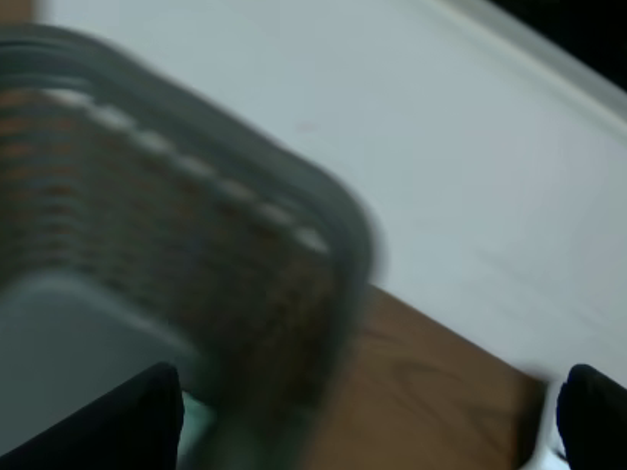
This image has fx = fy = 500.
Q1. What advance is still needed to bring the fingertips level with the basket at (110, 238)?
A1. Roughly 0.319m

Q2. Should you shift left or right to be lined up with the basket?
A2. Left

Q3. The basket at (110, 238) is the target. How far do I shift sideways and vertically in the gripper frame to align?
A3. Left 0.231m / down 0.141m

